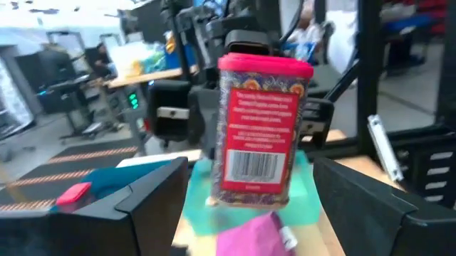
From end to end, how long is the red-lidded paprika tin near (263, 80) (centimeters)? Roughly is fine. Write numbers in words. Eight centimetres
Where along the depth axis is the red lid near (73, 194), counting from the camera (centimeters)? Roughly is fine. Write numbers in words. Forty-nine centimetres
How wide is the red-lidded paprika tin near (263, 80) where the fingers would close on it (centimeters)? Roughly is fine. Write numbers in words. Four centimetres
